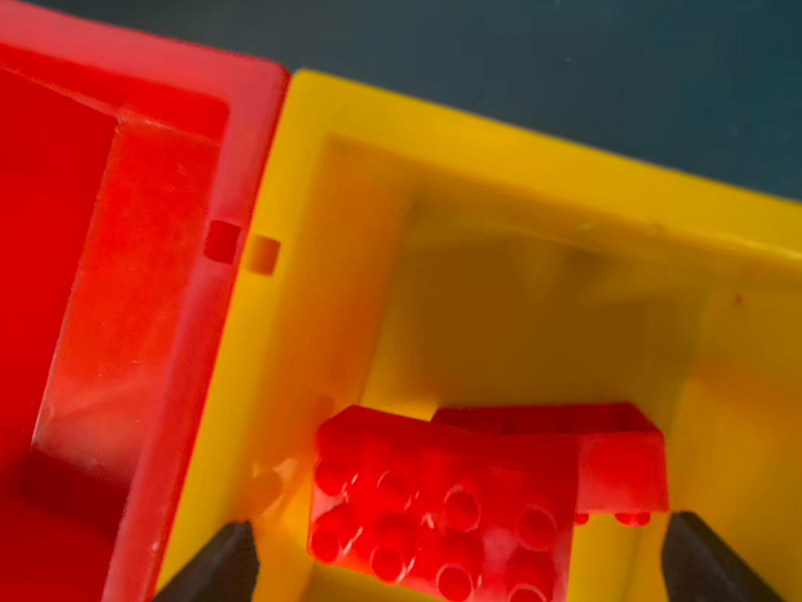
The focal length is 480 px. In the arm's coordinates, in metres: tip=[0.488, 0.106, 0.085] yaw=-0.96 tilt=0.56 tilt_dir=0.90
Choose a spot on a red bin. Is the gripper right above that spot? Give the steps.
Red bin: pixel (49, 42)
Going straight down, the gripper lands at: (440, 530)
Offset right in the image ~ -0.081 m
Offset up in the image ~ 0.097 m
Image right, in the arm's axes = (cos(yaw), sin(yaw)) = (cos(-0.96), sin(-0.96)) = (0.574, -0.819)
Image up, in the arm's axes = (-sin(yaw), cos(yaw)) = (0.819, 0.574)
Move = offset right * image right + offset up * image up = -0.081 * (0.574, -0.819) + 0.097 * (0.819, 0.574) = (0.033, 0.122) m
New position = tip + move = (0.488, 0.106) + (0.033, 0.122) = (0.521, 0.228) m
Length of the move = sqrt(0.033**2 + 0.122**2) = 0.126 m
Lined up (within 0.02 m)? 0.126 >= 0.02, so no
